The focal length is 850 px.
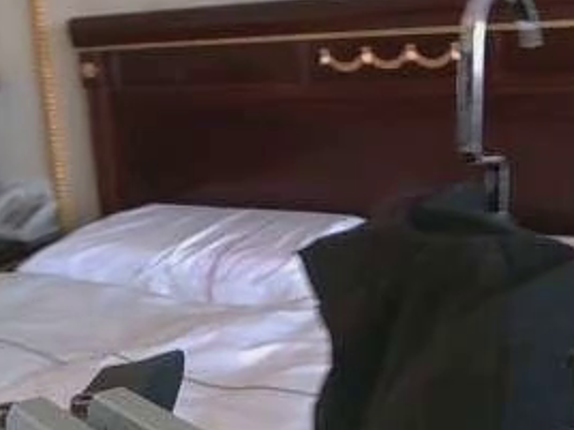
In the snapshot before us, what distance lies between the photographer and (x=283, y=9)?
201.5 centimetres

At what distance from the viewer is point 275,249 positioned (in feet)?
5.99

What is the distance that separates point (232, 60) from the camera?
7.026ft

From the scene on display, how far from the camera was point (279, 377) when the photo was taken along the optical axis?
1.19 meters

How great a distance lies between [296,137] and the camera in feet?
6.89

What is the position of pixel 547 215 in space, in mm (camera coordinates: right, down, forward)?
(567, -1, 1808)

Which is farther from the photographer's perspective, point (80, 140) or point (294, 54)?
point (80, 140)

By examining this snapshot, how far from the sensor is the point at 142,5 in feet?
7.63

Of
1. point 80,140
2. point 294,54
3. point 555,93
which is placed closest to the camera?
point 555,93

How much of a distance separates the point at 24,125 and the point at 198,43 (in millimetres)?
803

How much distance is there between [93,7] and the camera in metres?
2.42

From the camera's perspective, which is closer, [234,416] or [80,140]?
[234,416]

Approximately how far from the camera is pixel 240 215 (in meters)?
2.13

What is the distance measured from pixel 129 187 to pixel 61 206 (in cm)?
34.3

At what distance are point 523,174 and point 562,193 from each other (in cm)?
9.1

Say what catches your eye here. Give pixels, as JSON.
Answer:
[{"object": "coat", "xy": [470, 313]}]

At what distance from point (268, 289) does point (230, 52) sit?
699mm

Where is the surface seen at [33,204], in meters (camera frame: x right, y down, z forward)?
(-0.735, -0.034, 2.500)
